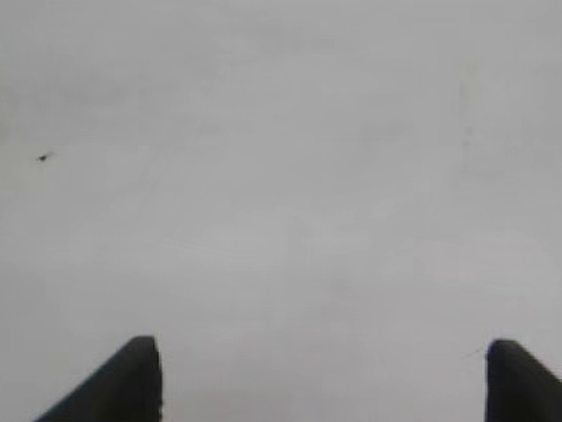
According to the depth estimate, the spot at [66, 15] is 54.0 centimetres from the camera.
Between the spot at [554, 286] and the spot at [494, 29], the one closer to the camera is the spot at [554, 286].
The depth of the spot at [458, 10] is 52.3 centimetres.
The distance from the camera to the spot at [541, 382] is 10.2 centimetres.
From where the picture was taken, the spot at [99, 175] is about 43.8 centimetres away.
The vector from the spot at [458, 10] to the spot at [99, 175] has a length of 27.8 centimetres.
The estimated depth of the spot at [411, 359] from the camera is 35.0 centimetres.
